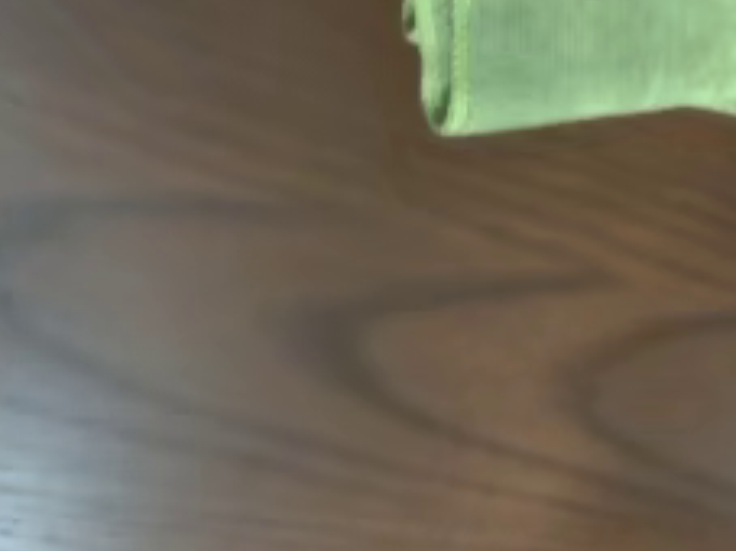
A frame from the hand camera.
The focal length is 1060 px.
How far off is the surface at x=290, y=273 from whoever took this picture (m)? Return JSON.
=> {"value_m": 0.340}
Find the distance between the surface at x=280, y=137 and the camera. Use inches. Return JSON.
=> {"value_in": 12.8}
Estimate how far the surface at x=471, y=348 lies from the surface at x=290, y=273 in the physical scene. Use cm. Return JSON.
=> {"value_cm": 7.1}
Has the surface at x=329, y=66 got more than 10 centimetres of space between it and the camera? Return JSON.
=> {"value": true}
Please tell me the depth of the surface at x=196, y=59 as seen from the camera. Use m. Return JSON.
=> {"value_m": 0.311}
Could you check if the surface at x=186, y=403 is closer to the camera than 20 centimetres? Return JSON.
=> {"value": false}
